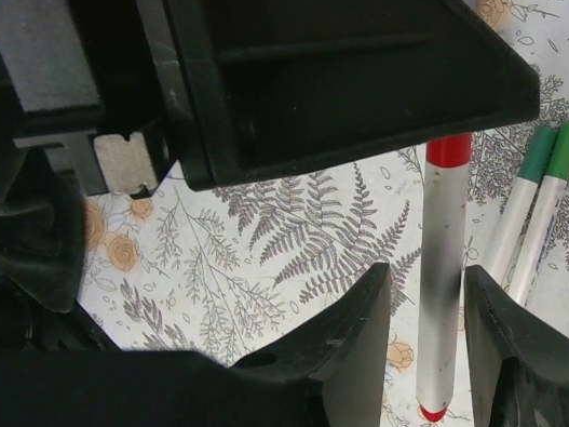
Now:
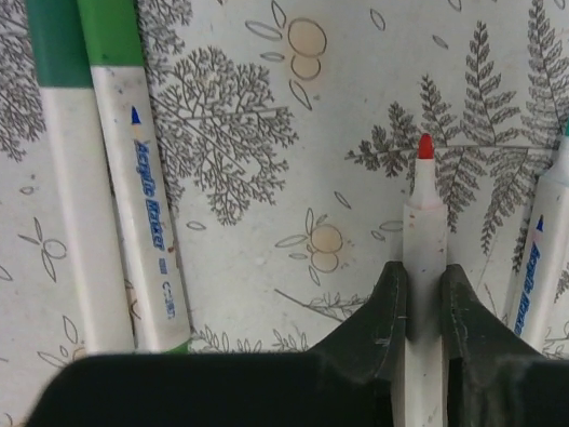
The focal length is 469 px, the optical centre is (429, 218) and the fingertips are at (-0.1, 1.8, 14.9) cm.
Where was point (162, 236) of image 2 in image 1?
[539, 265]
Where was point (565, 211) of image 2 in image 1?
out of view
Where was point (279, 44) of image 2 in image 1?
out of view
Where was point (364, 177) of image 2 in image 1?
out of view
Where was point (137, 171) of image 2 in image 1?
[546, 229]
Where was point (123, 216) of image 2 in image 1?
[529, 248]
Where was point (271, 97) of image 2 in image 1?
out of view
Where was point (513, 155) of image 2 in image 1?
out of view
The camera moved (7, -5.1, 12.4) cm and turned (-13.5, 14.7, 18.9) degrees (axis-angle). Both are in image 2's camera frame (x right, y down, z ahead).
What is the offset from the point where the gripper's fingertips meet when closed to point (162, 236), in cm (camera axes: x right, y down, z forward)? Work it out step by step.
In image 1: (539, 265)
Lens distortion: small
Without the rotation = (539, 265) rotated by (13.5, -14.7, -18.9) degrees = (410, 138)
Disparity in x = 410 - 162 = 248 px
Pixels from centre = 410 - 429 = -19 px
Depth = (focal length × move right - pixels from centre × move ahead) / disparity = (469 × 7 - (-19) × 12.4) / 248 = (3283 - (-235.6)) / 248 = 3518.6 / 248 = 14.2 cm
Right of the camera = (x - centre x) × depth / focal length = (162 - 429) × 14.2 / 469 = -8.1 cm
Down from the camera = (y - centre y) × depth / focal length = (236 - 218) × 14.2 / 469 = 0.5 cm
From the fingertips = (right, down, depth) - fingertips = (-8.1, 0.5, 14.2) - (-0.1, 1.8, 14.9) = (-8.0, -1.3, -0.7) cm
Between the fingers? no
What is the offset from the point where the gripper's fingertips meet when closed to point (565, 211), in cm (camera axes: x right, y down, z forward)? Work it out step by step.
In image 1: out of view, so can't triangulate
Estimated depth ≈ 13.9 cm
Right of the camera = (x - centre x) × depth / focal length = (565 - 429) × 13.9 / 469 = 4.0 cm
Down from the camera = (y - centre y) × depth / focal length = (211 - 218) × 13.9 / 469 = -0.2 cm
From the fingertips = (right, down, depth) - fingertips = (4.0, -0.2, 13.9) - (-0.1, 1.8, 14.9) = (4.1, -2.0, -1.0) cm
Between the fingers? no
